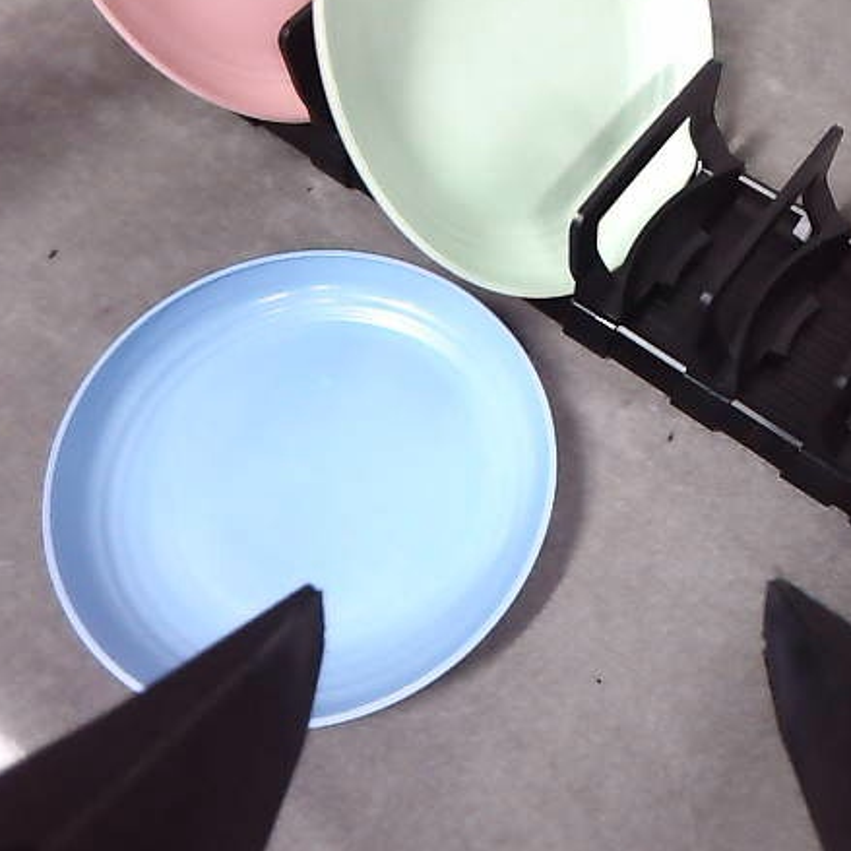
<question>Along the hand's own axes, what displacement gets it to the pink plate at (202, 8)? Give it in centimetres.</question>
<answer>15.4 centimetres to the left, 9.4 centimetres up, 33.2 centimetres forward</answer>
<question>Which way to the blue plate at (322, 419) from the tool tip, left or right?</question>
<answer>Left</answer>
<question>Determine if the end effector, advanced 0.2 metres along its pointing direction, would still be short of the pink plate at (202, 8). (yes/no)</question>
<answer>Yes</answer>
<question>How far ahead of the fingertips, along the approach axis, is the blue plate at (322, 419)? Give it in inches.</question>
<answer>Approx. 9.5 inches</answer>
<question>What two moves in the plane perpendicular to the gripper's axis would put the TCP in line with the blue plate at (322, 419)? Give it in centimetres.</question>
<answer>9.5 centimetres to the left, 7.0 centimetres down</answer>
